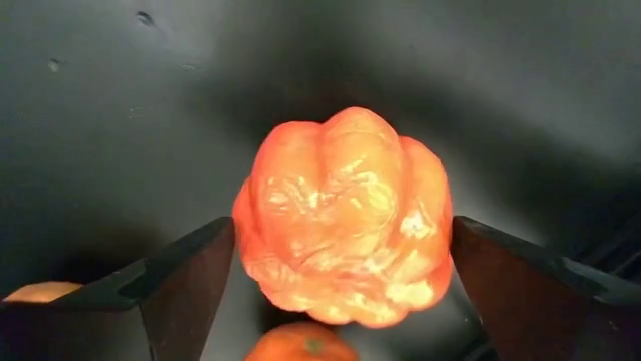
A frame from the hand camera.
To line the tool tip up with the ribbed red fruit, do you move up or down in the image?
up
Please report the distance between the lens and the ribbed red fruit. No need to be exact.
~9 cm
